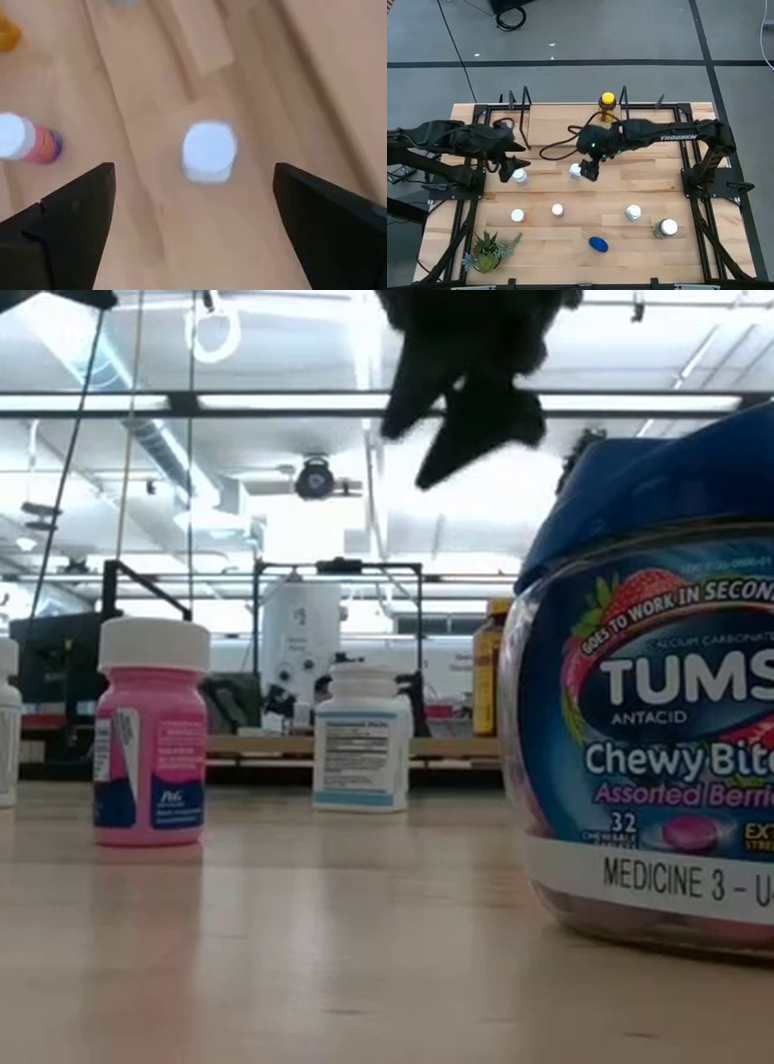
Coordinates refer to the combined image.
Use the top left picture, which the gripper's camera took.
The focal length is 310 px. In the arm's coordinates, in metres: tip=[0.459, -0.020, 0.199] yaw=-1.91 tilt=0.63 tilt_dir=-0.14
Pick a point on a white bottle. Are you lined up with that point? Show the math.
White bottle: at (207, 150)
Going straight down, the gripper lands at: (208, 193)
Gap right in the picture ≈ 0.001 m
Gap up in the picture ≈ 0.029 m
Picture right, in the arm's axes = (cos(yaw), sin(yaw)) = (cos(-1.91), sin(-1.91)) = (-0.333, -0.943)
Picture up, in the arm's axes = (-sin(yaw), cos(yaw)) = (0.943, -0.333)
Move = gap right · picture right + gap up · picture up = 0.001 · (-0.333, -0.943) + 0.029 · (0.943, -0.333) = (0.027, -0.011) m
Target = tip + move = (0.459, -0.020) + (0.027, -0.011) = (0.486, -0.031) m
Length of the move = √(0.027² + (-0.011)²) = 0.029 m
Lined up (within 0.02 m)? 0.029 ≥ 0.02, so no
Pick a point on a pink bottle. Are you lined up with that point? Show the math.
Pink bottle: at (22, 138)
Going straight down, the gripper lands at: (208, 193)
Gap right in the picture ≈ -0.150 m
Gap up in the picture ≈ 0.041 m
Picture right, in the arm's axes = (cos(yaw), sin(yaw)) = (cos(-1.91), sin(-1.91)) = (-0.333, -0.943)
Picture up, in the arm's axes = (-sin(yaw), cos(yaw)) = (0.943, -0.333)
Move = gap right · picture right + gap up · picture up = -0.150 · (-0.333, -0.943) + 0.041 · (0.943, -0.333) = (0.089, 0.128) m
Target = tip + move = (0.459, -0.020) + (0.089, 0.128) = (0.548, 0.108) m
Length of the move = √(0.089² + 0.128²) = 0.156 m
Lined up (within 0.02 m)? 0.156 ≥ 0.02, so no
